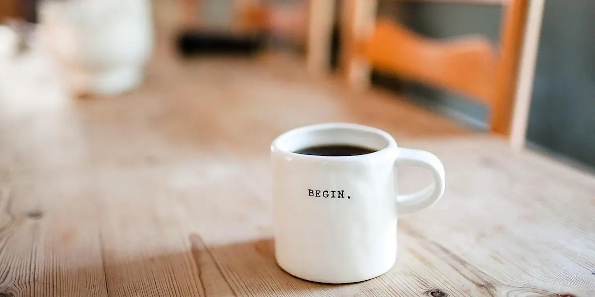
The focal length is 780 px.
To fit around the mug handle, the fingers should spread 37 millimetres.
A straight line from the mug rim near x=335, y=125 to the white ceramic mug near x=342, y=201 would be 82 millimetres long.
